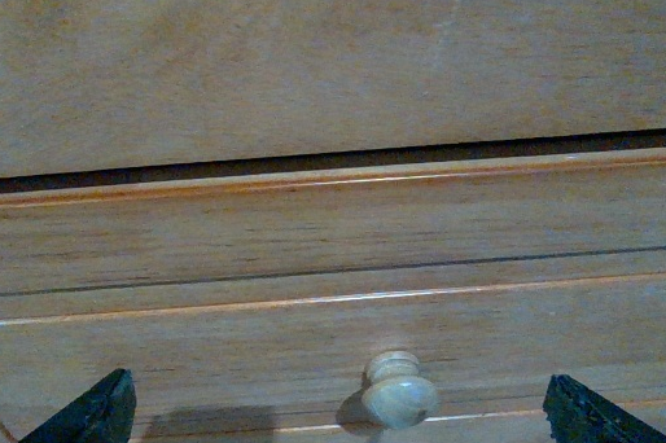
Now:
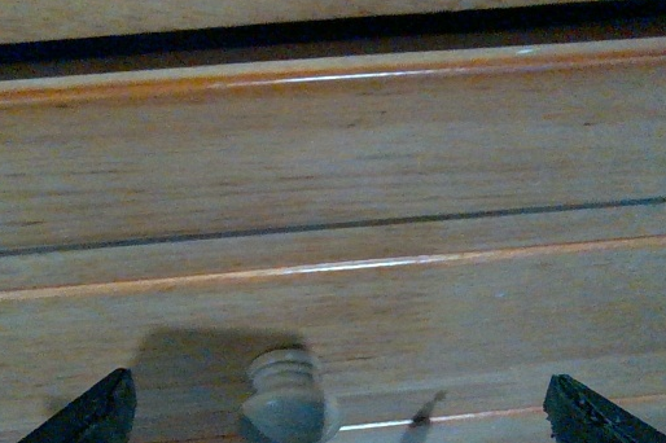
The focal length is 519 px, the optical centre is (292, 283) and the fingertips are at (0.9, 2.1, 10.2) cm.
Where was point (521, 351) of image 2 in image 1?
[566, 358]
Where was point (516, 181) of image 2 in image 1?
[565, 236]
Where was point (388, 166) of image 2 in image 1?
[482, 226]
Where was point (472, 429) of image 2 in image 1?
[526, 424]
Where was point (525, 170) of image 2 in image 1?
[572, 228]
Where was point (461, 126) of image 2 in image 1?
[531, 202]
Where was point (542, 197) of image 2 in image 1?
[582, 245]
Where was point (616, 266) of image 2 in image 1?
[635, 293]
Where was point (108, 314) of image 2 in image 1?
[280, 322]
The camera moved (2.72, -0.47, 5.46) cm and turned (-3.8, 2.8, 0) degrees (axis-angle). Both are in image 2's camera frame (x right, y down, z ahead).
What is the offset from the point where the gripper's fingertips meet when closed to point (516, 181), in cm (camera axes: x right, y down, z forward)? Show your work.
Same point in image 1: (565, 236)
Lens distortion: small
Without the rotation = (565, 236) rotated by (3.8, -2.8, 0) degrees = (535, 203)
Parallax in y = 203 - 181 = 22 px
Pixels from centre = 203 - 283 = -80 px
Depth = (focal length · move down - pixels from centre · move ahead) / parallax = (519 · (-0.47) - (-80) · 5.46) / 22 = (-243.93 - (-436.8)) / 22 = 192.87 / 22 = 8.8 cm
Right of the camera = (x - centre x) · depth / focal length = (516 - 292) · 8.8 / 519 = 3.8 cm
Down from the camera = (y - centre y) · depth / focal length = (181 - 283) · 8.8 / 519 = -1.7 cm
From the fingertips = (right, down, depth) - fingertips = (3.8, -1.7, 8.8) - (0.9, 2.1, 10.2) = (2.9, -3.8, -1.4) cm
Would closing now pinch that exact spot? no
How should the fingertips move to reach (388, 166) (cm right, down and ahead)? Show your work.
Same point in image 1: (482, 226)
Lens distortion: small
Without the rotation = (482, 226) rotated by (3.8, -2.8, 0) degrees = (455, 192)
Parallax in x = 455 - 388 = 67 px
Pixels from centre = 455 - 292 = 163 px
Depth = (focal length · move right - pixels from centre · move ahead) / parallax = (519 · 2.72 - 163 · 5.46) / 67 = (1411.68 - 889.98) / 67 = 521.7 / 67 = 7.8 cm
Right of the camera = (x - centre x) · depth / focal length = (388 - 292) · 7.8 / 519 = 1.4 cm
Down from the camera = (y - centre y) · depth / focal length = (166 - 283) · 7.8 / 519 = -1.8 cm
From the fingertips = (right, down, depth) - fingertips = (1.4, -1.8, 7.8) - (0.9, 2.1, 10.2) = (0.5, -3.9, -2.4) cm
Would closing now pinch that exact spot? no
